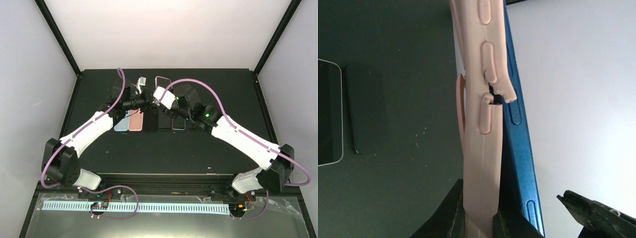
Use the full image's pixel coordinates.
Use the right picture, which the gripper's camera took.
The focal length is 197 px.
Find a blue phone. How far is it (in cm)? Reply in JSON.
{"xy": [519, 148], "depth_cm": 6.5}
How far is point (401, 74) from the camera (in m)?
0.427
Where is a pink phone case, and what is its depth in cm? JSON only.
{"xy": [482, 148], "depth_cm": 5.9}
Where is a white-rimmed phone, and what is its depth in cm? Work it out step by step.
Pixel: (328, 114)
Edges: (330, 62), (330, 163)
Apparent size = 163 - 62 = 101 px
Physical size ≈ 14.8 cm
Depth = focal length · physical size / apparent size = 197 · 14.8 / 101 = 28.9 cm
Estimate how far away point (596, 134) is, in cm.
61.9
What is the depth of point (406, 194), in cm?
42.3
